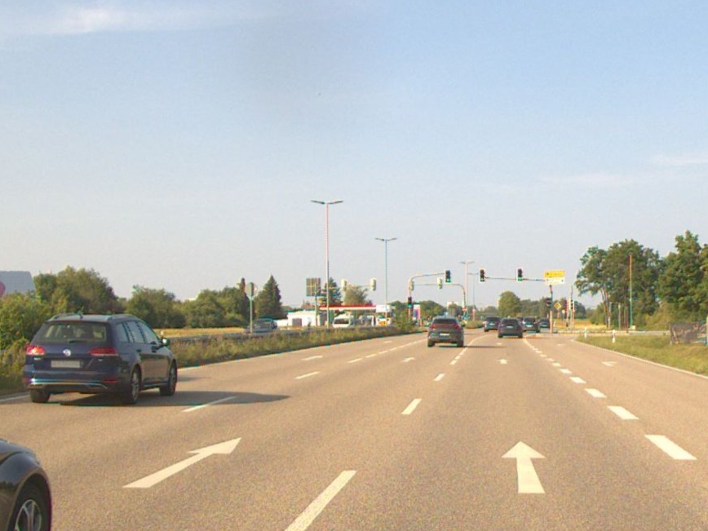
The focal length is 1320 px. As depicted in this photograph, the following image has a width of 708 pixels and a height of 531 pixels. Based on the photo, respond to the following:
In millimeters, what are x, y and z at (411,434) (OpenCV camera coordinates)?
(751, 2110, 17285)

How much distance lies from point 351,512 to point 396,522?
60 cm

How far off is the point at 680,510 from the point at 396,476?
3169mm

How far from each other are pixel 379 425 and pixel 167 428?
2.90 meters

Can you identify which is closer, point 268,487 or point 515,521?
point 515,521

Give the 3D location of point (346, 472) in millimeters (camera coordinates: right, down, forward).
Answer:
(-72, 1927, 12907)

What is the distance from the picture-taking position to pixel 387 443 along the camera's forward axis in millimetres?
15952

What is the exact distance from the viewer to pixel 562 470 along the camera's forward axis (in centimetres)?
1306

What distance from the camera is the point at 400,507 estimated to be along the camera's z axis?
1054cm

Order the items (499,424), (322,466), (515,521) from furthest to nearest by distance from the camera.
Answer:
(499,424), (322,466), (515,521)

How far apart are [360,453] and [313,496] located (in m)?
3.71

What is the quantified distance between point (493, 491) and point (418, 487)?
71 cm

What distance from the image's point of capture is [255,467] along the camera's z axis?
1327 centimetres

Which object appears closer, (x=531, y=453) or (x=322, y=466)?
(x=322, y=466)

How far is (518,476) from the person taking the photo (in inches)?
494

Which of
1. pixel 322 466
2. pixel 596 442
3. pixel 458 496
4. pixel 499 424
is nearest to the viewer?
pixel 458 496

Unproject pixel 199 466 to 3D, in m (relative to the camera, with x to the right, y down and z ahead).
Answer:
(-1.54, 1.93, 13.48)

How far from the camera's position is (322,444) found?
15.9 meters

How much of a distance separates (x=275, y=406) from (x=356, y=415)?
244cm

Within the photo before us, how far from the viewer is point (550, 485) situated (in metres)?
11.9

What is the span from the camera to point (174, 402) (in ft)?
77.2

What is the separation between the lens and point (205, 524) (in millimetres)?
9688

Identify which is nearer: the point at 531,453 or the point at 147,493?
the point at 147,493
